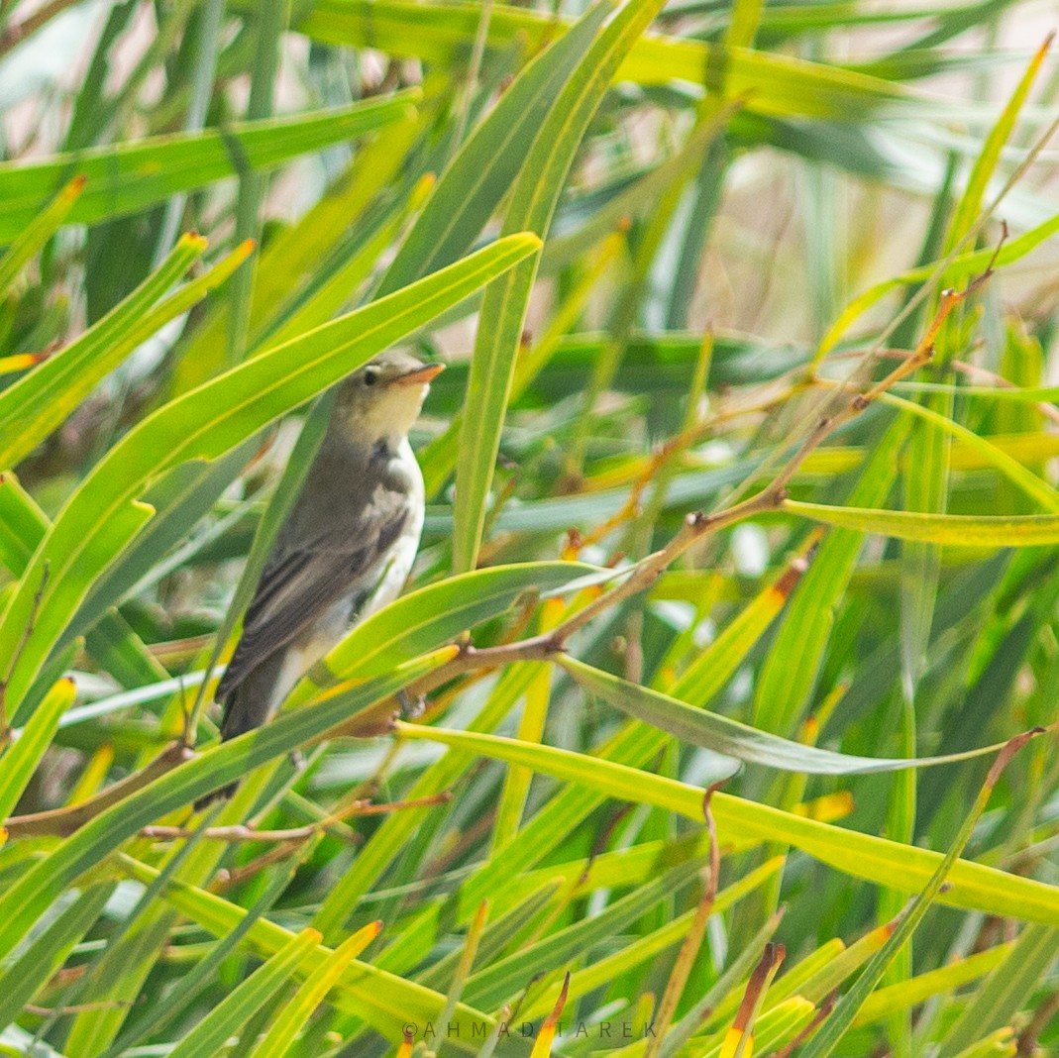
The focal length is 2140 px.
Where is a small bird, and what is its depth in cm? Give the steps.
Pixel: (335, 542)
Edges: (201, 806), (417, 362)
Size in pixels = sqrt((417 - 201)^2 + (806 - 362)^2) = 494 px
Actual size ≈ 12.7 cm
Distance = focal length * actual size / size in pixels = 2140 * 12.7 / 494 = 55.0 cm
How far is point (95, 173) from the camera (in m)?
0.472
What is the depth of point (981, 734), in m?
0.519
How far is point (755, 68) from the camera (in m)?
0.538
